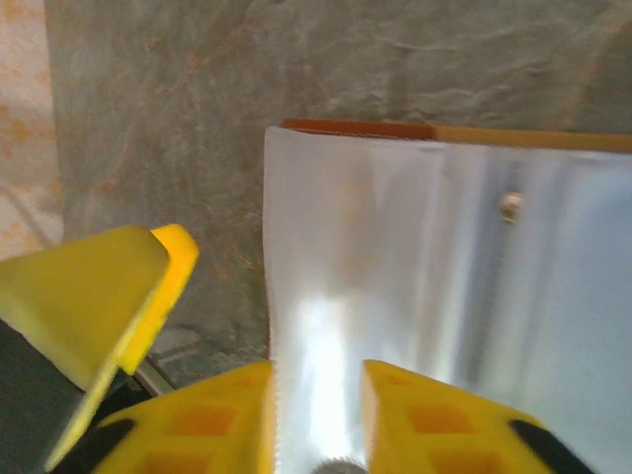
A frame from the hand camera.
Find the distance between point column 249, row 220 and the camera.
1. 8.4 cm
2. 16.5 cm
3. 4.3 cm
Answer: 2.
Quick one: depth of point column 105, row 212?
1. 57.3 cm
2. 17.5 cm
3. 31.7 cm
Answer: 3.
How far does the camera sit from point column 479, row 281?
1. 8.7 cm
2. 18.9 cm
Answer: 1.
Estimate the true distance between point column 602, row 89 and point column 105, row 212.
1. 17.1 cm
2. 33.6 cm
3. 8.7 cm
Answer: 2.
